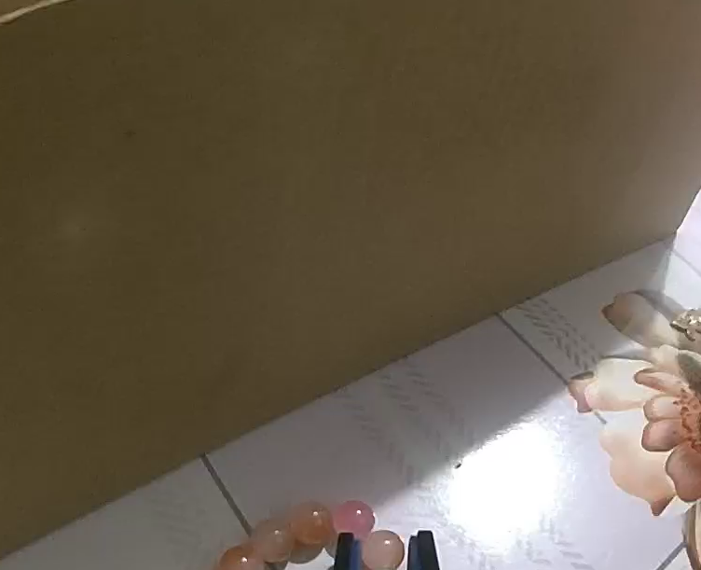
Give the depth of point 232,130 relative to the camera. 8.0 cm.
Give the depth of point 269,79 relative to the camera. 7.7 cm.
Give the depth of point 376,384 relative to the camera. 15.5 cm.
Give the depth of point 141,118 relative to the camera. 7.0 cm.
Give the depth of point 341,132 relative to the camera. 9.1 cm.
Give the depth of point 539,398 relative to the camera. 15.4 cm.
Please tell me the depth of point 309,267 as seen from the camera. 11.1 cm.
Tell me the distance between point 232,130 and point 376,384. 9.3 cm.
